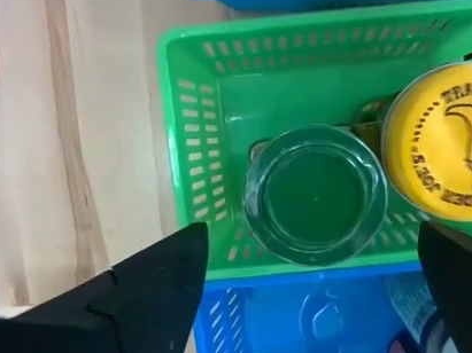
- how much the gripper must go left-right, up-down and front-back for touching the green-lidded jar seen at column 314, row 194?
- Left: 0.003 meters / up: 0.011 meters / forward: 0.010 meters.
- to point at the yellow-lidded jar seen at column 469, row 142 how must the gripper move in left right and up down
- Right: 0.044 meters / up: 0.026 meters.
- Please say if the green bin seen at column 188, row 110 is on the left or right of the tool.
- Left.
